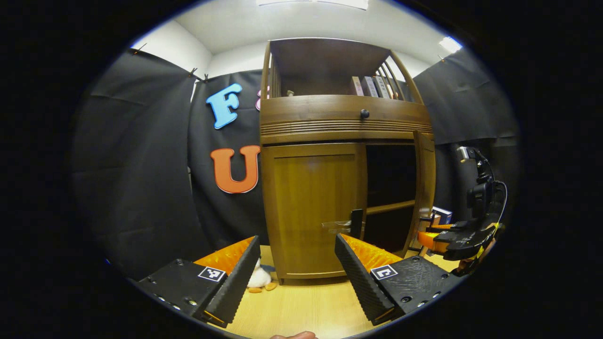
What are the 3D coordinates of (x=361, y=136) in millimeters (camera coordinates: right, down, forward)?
(148, -94, 340)

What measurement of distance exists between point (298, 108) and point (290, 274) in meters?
0.551

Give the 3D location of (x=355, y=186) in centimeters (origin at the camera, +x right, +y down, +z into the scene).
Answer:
(13.4, 4.4, 35.0)

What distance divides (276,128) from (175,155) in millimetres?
647

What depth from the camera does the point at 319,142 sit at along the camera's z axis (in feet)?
1.119

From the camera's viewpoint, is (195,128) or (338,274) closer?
(338,274)

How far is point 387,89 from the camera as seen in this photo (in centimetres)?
56.5

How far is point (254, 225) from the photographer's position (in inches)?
30.83

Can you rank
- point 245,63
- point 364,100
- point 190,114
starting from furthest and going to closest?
point 245,63 > point 190,114 > point 364,100

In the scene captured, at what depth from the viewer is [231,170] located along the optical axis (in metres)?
0.763

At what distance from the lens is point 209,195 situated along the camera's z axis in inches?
28.87

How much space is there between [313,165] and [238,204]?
609 mm

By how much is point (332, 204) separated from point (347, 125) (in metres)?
0.222

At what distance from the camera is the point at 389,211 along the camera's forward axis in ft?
1.194

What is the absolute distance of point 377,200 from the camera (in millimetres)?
362

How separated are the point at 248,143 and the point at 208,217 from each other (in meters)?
0.550

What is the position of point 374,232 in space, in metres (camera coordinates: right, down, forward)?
(0.219, 0.210, 0.373)

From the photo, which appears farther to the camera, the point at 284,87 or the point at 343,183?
the point at 284,87

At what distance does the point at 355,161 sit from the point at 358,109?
0.154 metres

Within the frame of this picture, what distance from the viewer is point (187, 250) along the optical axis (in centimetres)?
52.2

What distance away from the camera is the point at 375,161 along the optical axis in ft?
1.151

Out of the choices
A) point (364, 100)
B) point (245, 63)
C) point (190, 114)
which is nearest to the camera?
point (364, 100)

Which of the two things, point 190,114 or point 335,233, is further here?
point 190,114
